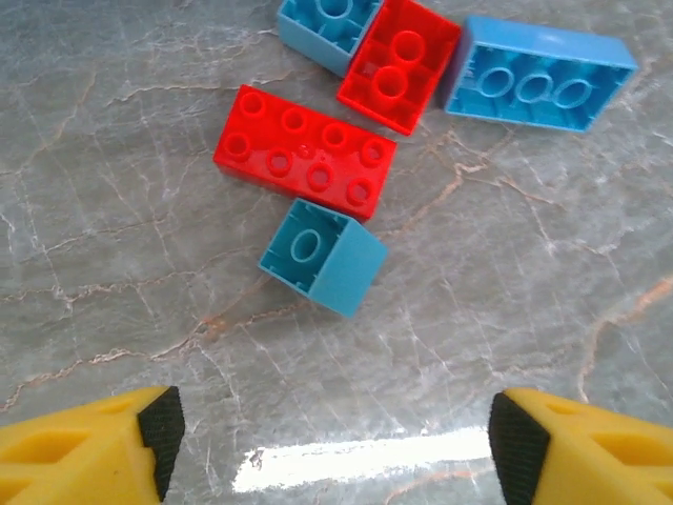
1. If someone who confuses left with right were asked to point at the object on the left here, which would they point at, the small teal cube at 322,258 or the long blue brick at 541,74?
The long blue brick
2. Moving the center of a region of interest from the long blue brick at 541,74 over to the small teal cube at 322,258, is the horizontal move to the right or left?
Left
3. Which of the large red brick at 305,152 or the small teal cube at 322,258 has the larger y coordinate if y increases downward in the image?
The small teal cube
